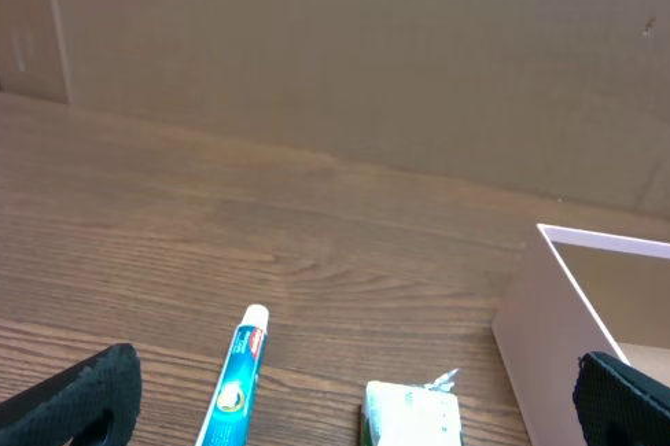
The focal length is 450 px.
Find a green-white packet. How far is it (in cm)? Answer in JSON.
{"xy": [408, 421], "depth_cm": 24.8}
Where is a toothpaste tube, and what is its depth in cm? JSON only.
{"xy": [236, 382], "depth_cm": 26.1}
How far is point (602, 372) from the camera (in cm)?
8.7
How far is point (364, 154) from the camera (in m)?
0.618
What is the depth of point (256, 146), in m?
0.603
